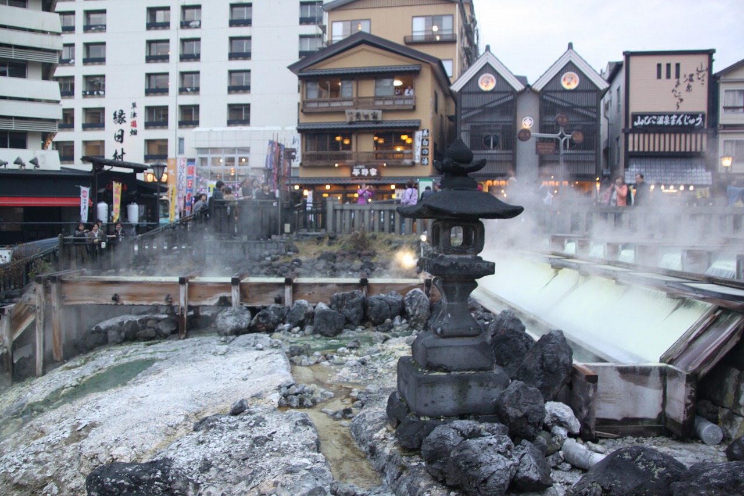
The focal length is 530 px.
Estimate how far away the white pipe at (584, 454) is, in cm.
448.4
